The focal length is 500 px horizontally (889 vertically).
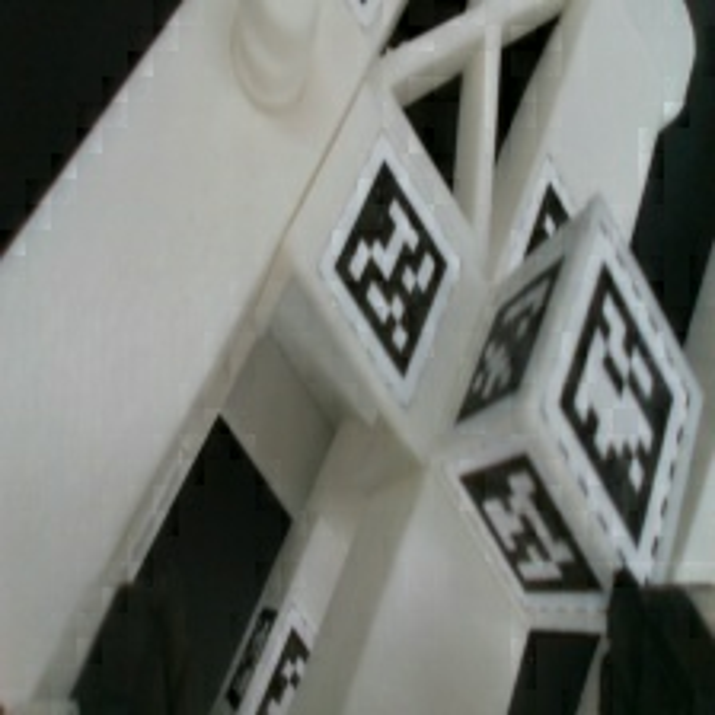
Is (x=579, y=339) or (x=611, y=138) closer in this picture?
(x=579, y=339)

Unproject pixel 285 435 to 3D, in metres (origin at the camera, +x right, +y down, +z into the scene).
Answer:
(-0.032, 0.019, 0.206)

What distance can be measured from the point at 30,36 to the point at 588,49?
0.197 meters

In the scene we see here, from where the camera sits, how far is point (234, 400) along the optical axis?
204 millimetres

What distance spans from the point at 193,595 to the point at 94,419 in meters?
0.127

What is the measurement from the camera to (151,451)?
9.5 centimetres

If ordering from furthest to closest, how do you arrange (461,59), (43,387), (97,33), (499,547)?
(97,33), (461,59), (499,547), (43,387)

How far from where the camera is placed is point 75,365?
92 mm

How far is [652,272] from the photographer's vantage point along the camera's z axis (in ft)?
0.664

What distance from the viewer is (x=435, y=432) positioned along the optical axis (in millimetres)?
117

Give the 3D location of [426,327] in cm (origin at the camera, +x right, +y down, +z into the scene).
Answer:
(1.5, -0.3, 12.0)

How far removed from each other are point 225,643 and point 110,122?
145 mm

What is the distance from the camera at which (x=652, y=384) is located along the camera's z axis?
100 mm

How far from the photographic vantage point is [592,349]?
0.308ft

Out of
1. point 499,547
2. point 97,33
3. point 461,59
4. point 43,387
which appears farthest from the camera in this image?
point 97,33

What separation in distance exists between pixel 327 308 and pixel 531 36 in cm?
12.5

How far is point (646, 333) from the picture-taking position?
0.330 ft

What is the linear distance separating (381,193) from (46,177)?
144 mm

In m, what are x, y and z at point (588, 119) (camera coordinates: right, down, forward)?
(0.069, -0.040, 0.155)

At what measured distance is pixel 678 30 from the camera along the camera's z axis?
0.628 feet

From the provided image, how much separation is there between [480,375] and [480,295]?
0.79 inches

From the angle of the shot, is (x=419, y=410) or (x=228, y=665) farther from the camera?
(x=228, y=665)

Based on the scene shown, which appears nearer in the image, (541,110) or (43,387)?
(43,387)
